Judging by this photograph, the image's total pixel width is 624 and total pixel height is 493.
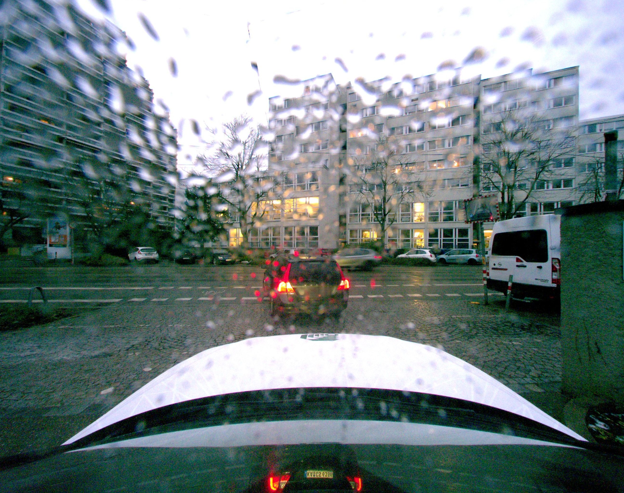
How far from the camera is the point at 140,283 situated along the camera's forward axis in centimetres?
1013

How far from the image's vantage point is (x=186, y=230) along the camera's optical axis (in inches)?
988

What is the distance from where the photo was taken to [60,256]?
804 inches

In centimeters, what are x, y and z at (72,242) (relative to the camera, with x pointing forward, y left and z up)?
(1870, 1954, 18)

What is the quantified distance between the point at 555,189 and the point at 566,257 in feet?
140

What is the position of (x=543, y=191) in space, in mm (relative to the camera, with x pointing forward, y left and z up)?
(32273, -31432, 7310)

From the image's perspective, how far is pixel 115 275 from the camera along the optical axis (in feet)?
41.2

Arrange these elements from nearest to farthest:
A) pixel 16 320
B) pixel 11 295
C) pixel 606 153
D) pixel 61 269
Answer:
pixel 606 153 → pixel 16 320 → pixel 11 295 → pixel 61 269

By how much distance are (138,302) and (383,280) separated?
9.69 m

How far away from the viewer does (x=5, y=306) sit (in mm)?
5923

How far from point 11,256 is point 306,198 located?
35593mm

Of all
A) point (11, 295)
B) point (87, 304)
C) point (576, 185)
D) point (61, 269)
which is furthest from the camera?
point (576, 185)

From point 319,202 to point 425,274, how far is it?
18.5 metres

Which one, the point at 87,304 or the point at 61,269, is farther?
the point at 61,269

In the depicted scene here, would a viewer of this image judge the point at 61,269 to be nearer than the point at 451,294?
No

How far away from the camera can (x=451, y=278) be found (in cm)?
1230

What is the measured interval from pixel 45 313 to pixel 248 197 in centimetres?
2974

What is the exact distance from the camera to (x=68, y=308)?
6.23 metres

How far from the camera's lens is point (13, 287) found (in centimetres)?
884

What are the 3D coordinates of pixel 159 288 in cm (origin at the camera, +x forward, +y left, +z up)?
(912, 611, -168)

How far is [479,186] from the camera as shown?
3435cm

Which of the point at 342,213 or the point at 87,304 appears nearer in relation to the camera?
the point at 87,304

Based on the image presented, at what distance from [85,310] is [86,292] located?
10.3 feet
